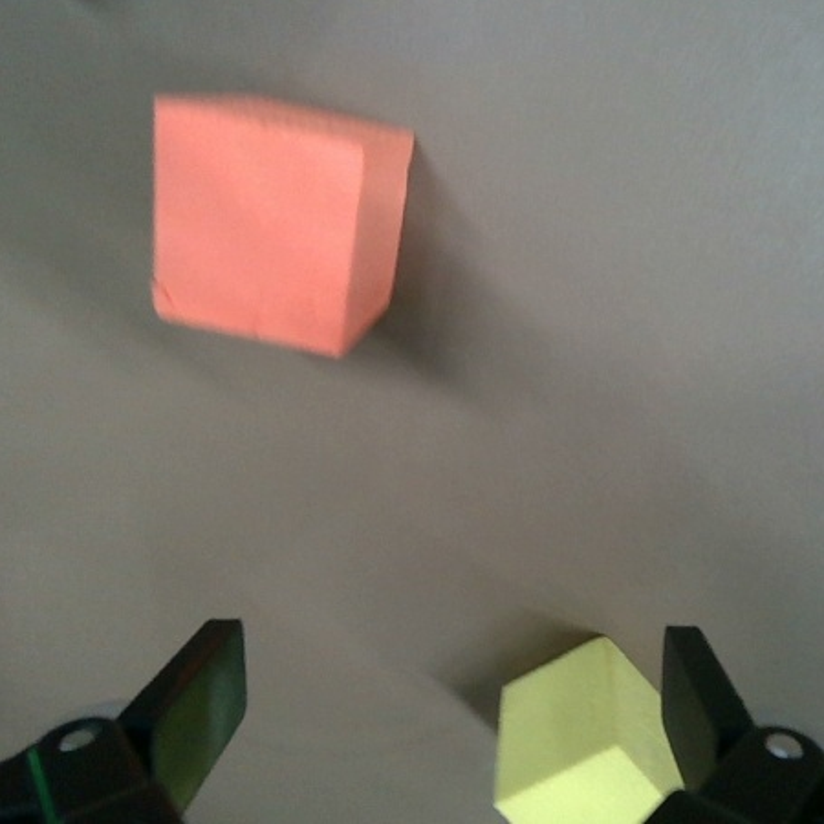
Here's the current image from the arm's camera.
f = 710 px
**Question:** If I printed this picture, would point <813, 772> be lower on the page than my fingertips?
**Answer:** yes

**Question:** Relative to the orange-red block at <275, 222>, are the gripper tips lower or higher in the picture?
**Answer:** lower

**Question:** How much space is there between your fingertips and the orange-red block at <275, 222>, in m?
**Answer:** about 0.126 m

